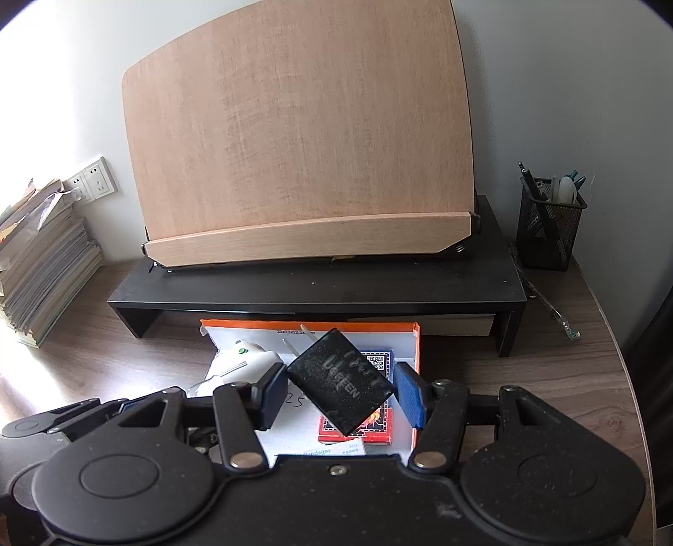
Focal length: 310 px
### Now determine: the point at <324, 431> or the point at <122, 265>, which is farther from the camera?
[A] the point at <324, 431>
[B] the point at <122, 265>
[B] the point at <122, 265>

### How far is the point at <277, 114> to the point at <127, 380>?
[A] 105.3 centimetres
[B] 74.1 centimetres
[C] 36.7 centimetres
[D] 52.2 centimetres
[C] 36.7 centimetres

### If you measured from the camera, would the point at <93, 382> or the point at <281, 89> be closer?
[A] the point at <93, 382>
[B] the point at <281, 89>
[B] the point at <281, 89>

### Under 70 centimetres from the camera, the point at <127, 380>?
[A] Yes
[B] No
[A] Yes

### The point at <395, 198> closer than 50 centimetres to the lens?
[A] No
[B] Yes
[B] Yes

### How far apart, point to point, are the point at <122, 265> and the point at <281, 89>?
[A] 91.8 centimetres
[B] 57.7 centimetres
[B] 57.7 centimetres

